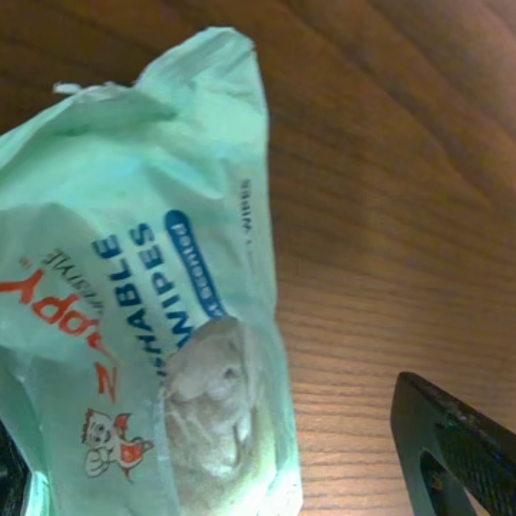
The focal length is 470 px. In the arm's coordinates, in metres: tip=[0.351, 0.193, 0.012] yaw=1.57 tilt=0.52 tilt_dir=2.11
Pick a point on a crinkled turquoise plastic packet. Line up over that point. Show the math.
Crinkled turquoise plastic packet: pixel (76, 250)
Spot straight below the gripper: (196, 426)
Gap right in the picture ≈ -0.024 m
Gap up in the picture ≈ 0.039 m
Picture right, in the arm's axes = (cos(yaw), sin(yaw)) = (cos(1.57), sin(1.57)) = (0.001, 1.000)
Picture up, in the arm's axes = (-sin(yaw), cos(yaw)) = (-1.000, 0.001)
Move = gap right × picture right + gap up × picture up = -0.024 × (0.001, 1.000) + 0.039 × (-1.000, 0.001) = (-0.039, -0.024) m
New position = tip + move = (0.351, 0.193) + (-0.039, -0.024) = (0.312, 0.169) m
Distance to move = √((-0.039)² + (-0.024)²) = 0.046 m
Lined up already (within 0.02 m)? 0.046 ≥ 0.02, so no
